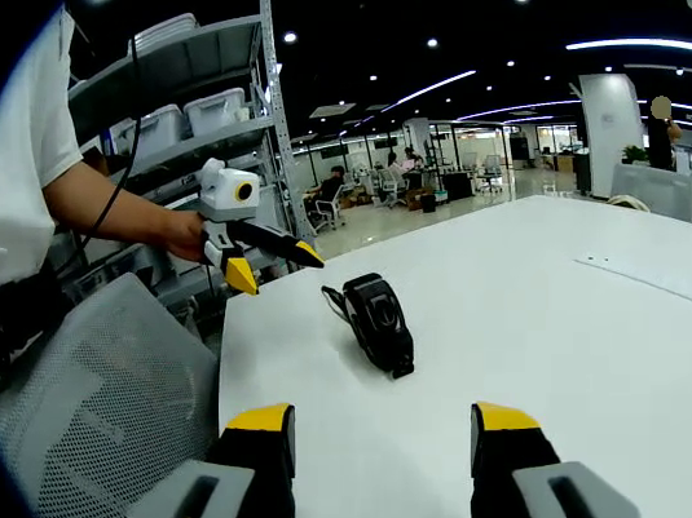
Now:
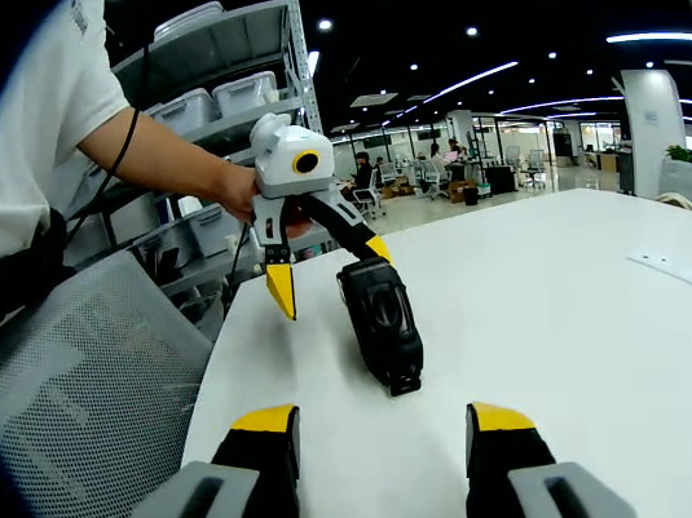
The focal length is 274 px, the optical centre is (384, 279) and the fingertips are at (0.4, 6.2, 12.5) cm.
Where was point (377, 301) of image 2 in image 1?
[379, 307]
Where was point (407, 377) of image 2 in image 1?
[404, 363]
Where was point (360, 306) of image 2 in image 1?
[365, 312]
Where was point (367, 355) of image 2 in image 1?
[371, 350]
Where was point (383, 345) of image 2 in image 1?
[385, 340]
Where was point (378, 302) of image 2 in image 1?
[380, 308]
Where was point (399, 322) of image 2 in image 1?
[395, 322]
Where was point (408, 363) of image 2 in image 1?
[403, 353]
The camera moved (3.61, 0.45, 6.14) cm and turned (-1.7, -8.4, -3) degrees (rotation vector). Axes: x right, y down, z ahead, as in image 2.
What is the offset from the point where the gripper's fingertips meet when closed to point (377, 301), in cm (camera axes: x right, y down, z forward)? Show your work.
Same point in image 1: (379, 307)
Lens distortion: small
With the camera's turn undone = (379, 307) rotated by (1.7, 8.4, 3) degrees = (418, 300)
Parallax in x = 418 − 377 = 41 px
Pixels from centre = 418 − 384 = 34 px
Depth = (focal length × move right − pixels from centre × move ahead) ÷ parallax = (274 × 3.61 − 34 × 6.14) ÷ 41 = (989.14 − 208.76) ÷ 41 = 780.38 ÷ 41 = 19.0 cm
Right of the camera = (x − centre x) × depth ÷ focal length = (377 − 384) × 19.0 ÷ 274 = -0.5 cm
Down from the camera = (y − centre y) × depth ÷ focal length = (301 − 279) × 19.0 ÷ 274 = 1.5 cm
Offset = (right, down, depth) − fingertips = (-0.5, 1.5, 19.0) − (0.4, 6.2, 12.5) = (-0.9, -4.7, 6.5) cm
If I closed now, would that point be between the fingertips? no
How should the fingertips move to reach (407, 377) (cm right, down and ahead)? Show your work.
Same point in image 1: (404, 363)
Lens distortion: small
With the camera's turn undone = (404, 363) rotated by (1.7, 8.4, 3) degrees = (440, 358)
Parallax in x = 440 − 407 = 33 px
Pixels from centre = 440 − 384 = 56 px
Depth = (focal length × move right − pixels from centre × move ahead) ÷ parallax = (274 × 3.61 − 56 × 6.14) ÷ 33 = (989.14 − 343.84) ÷ 33 = 645.3 ÷ 33 = 19.6 cm
Right of the camera ≈ 1.7 cm
Down from the camera ≈ 7.3 cm
Offset = (right, down, depth) − fingertips = (1.7, 7.3, 19.6) − (0.4, 6.2, 12.5) = (1.3, 1.1, 7.1) cm
If I closed now, would that point be between the fingertips? no
